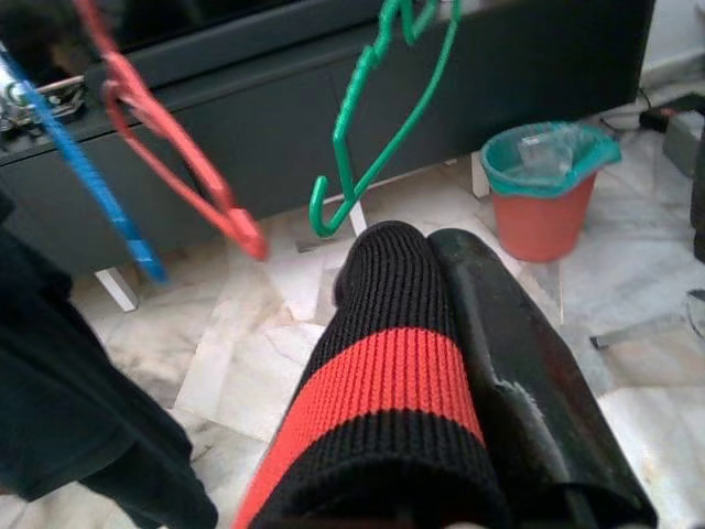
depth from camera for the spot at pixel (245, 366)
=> That's 1.071 m.
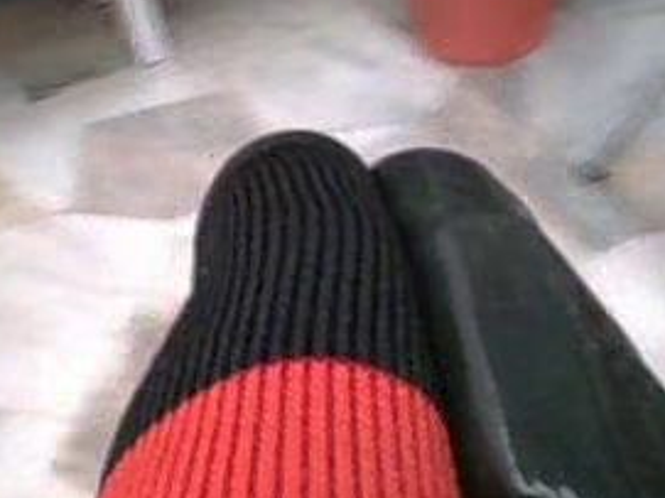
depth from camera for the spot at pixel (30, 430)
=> That's 1.016 m.
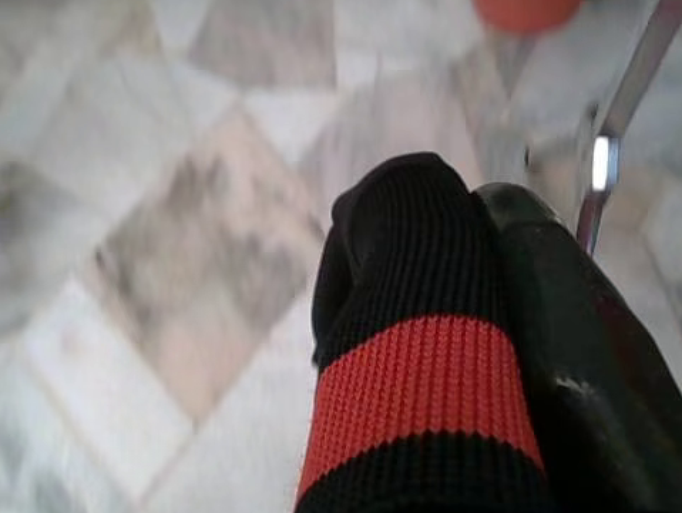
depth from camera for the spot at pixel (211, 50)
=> That's 1.028 m.
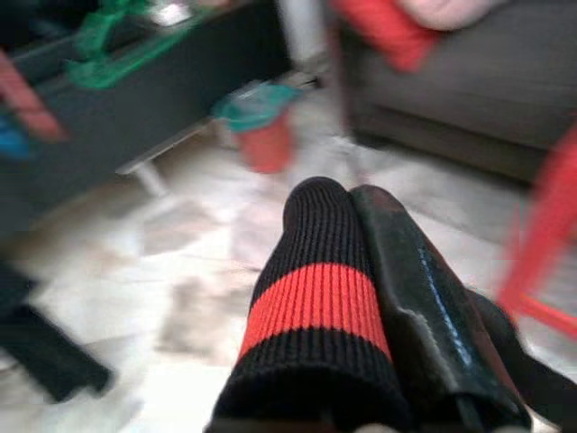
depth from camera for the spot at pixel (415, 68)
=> That's 0.978 m.
